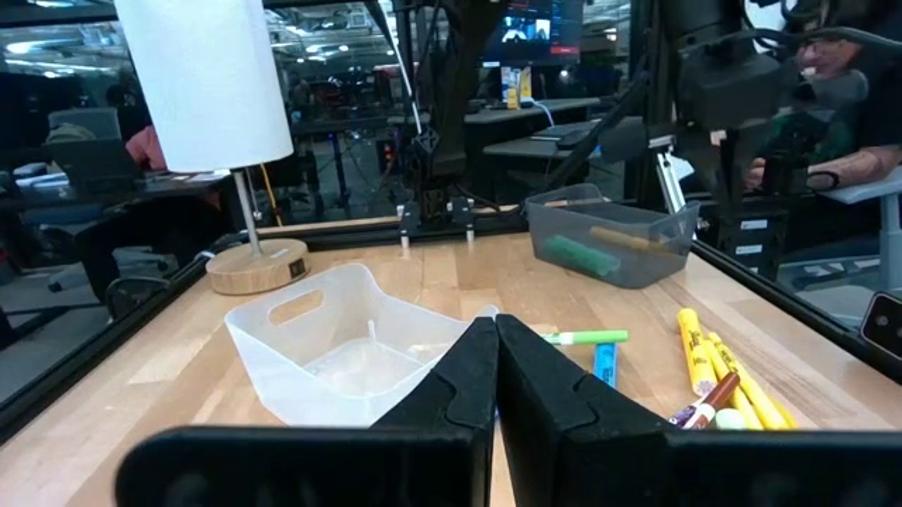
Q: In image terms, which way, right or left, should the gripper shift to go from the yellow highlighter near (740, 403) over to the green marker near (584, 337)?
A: left
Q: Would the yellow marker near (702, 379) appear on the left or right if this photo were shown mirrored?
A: left
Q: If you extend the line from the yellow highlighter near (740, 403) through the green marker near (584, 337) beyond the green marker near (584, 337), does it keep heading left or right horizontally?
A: left
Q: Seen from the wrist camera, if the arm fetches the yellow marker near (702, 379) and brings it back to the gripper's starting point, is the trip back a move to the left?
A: yes
